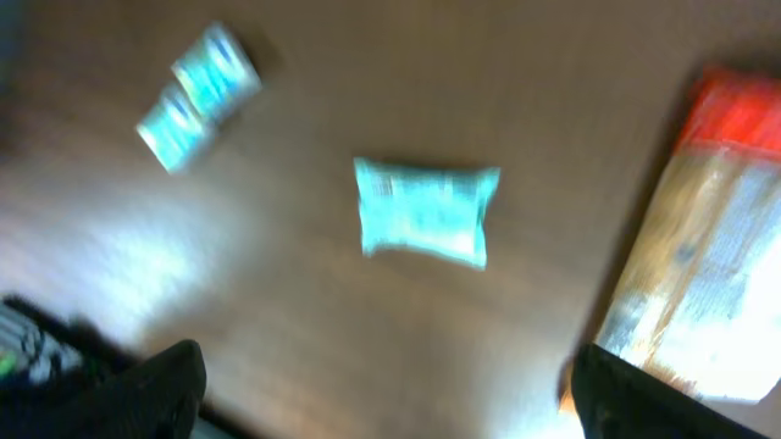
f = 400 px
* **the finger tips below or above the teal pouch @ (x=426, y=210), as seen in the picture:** Below
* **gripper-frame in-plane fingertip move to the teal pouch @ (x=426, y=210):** Right: 3.5 centimetres and down: 7.4 centimetres
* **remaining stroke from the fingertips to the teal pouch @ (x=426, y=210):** 26.4 centimetres
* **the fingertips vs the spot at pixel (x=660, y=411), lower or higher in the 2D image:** Higher
